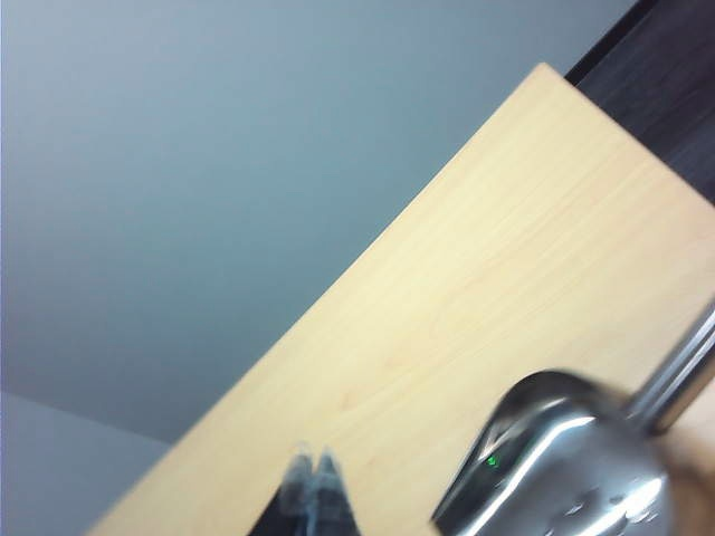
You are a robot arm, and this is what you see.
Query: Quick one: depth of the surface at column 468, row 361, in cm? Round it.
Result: Approx. 40 cm.
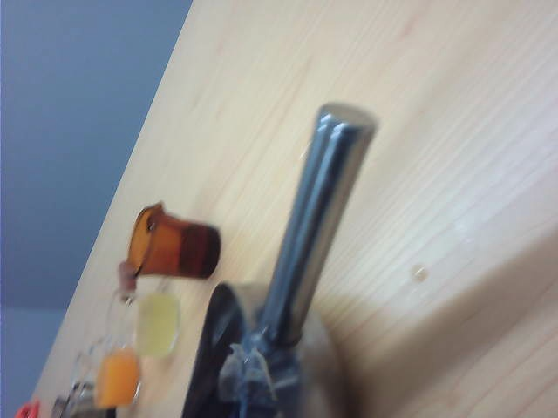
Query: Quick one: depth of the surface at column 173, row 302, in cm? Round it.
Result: Approx. 39 cm.
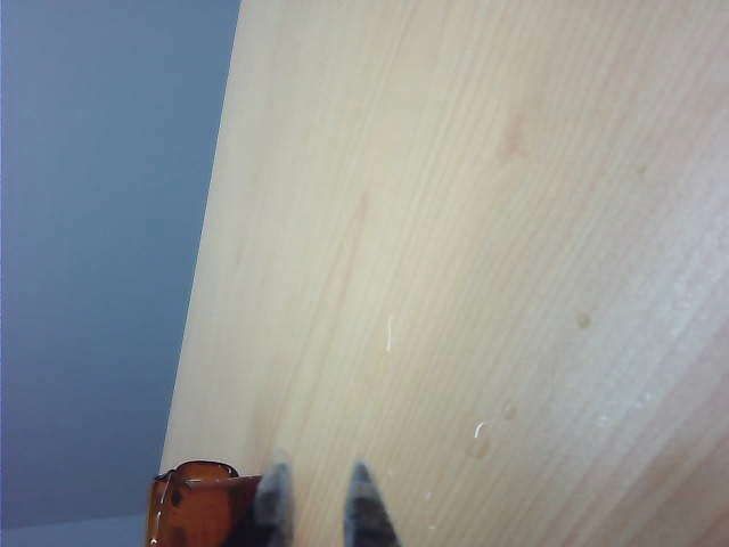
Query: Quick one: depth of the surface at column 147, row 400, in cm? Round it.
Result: Approx. 195 cm.
